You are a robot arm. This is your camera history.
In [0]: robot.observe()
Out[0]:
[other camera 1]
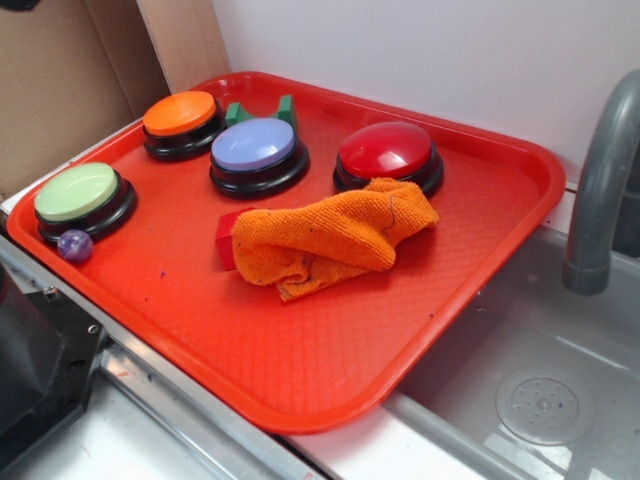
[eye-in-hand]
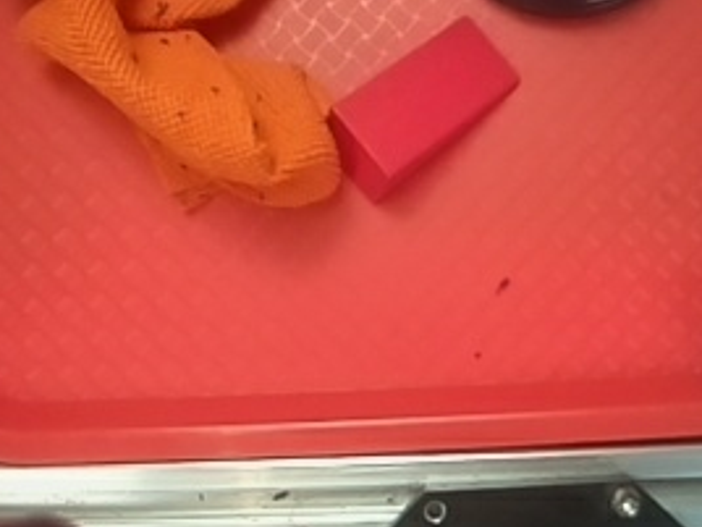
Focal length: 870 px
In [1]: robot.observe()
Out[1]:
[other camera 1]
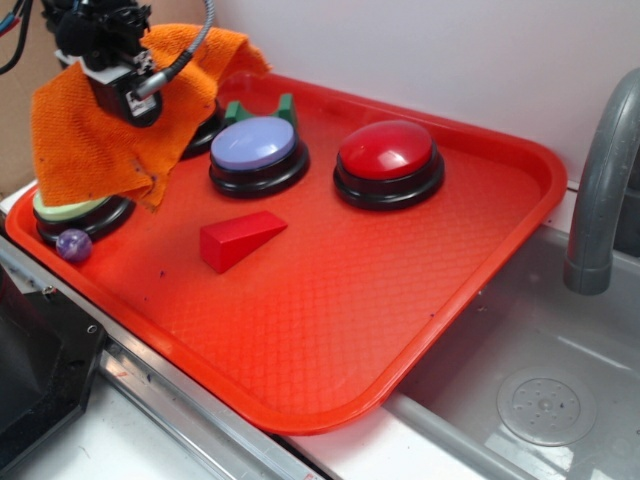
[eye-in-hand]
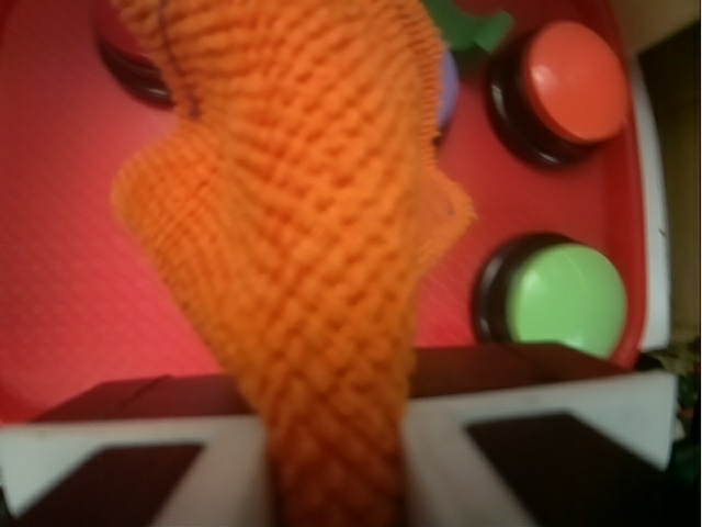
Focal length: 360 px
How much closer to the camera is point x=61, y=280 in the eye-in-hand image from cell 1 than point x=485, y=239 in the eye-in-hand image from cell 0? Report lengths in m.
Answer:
0.102 metres
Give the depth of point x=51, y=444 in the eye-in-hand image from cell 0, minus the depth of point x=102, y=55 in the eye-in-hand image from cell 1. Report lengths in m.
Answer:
0.105 metres
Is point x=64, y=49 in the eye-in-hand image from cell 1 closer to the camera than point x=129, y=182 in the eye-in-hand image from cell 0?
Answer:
yes
